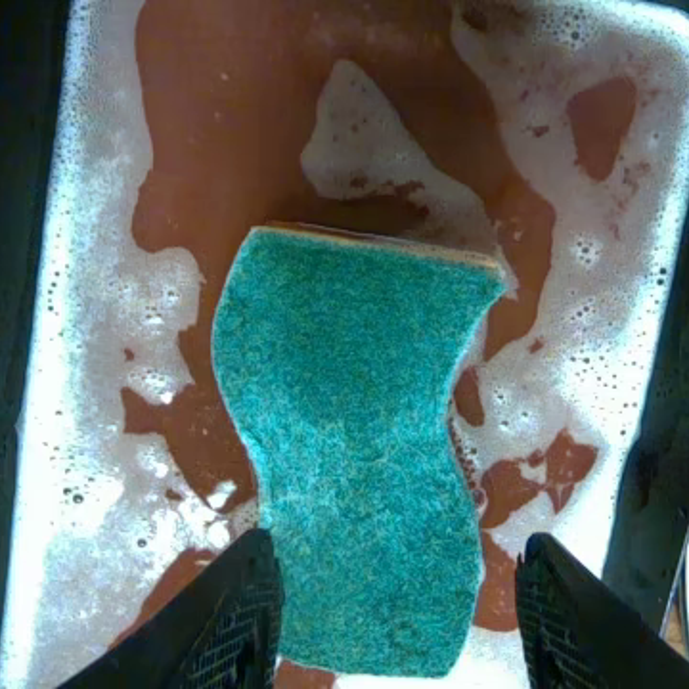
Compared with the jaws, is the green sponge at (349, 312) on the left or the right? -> Left, judging by the image.
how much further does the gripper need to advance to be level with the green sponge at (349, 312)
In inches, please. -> 2.8 in in the pointing direction.
